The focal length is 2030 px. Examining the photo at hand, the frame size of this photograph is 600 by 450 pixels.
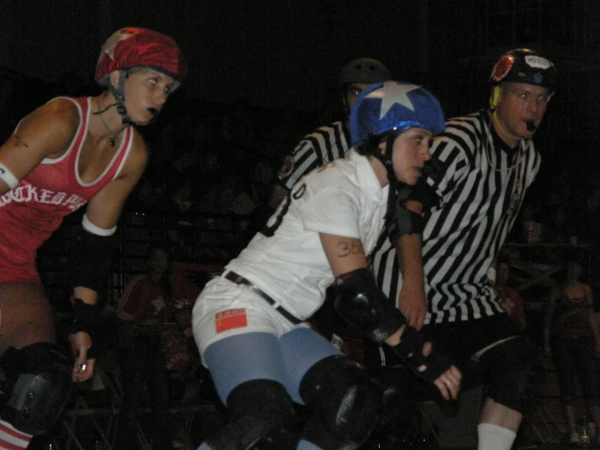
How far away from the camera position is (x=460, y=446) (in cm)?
1377

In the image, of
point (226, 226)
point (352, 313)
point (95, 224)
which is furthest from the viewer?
point (226, 226)

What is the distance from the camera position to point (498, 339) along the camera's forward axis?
742 centimetres

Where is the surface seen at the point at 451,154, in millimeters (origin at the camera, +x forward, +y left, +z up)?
(7555, -563, 262)

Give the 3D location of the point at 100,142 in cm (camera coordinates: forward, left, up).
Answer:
(683, 67, 28)

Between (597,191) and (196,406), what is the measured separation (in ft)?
33.6

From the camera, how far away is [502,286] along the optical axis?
15375 mm

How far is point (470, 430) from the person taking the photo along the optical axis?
14.0 metres

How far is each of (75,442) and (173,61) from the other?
228 inches

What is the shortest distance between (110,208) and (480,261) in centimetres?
157

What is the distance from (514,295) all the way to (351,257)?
1026 centimetres

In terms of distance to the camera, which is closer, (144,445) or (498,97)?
(498,97)

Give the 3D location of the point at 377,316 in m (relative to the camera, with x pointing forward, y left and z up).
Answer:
(5.63, -0.22, -0.25)

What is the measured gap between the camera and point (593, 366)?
15.4 m

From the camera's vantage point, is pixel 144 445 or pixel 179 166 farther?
pixel 179 166

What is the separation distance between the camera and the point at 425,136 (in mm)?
6055

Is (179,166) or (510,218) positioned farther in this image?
(179,166)

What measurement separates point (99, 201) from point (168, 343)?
607cm

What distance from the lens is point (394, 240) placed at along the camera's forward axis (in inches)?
275

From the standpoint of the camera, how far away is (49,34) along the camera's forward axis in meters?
19.2

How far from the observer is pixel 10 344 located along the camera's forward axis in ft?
20.8

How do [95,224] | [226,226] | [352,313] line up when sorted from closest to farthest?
[352,313], [95,224], [226,226]

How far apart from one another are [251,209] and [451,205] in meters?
10.8
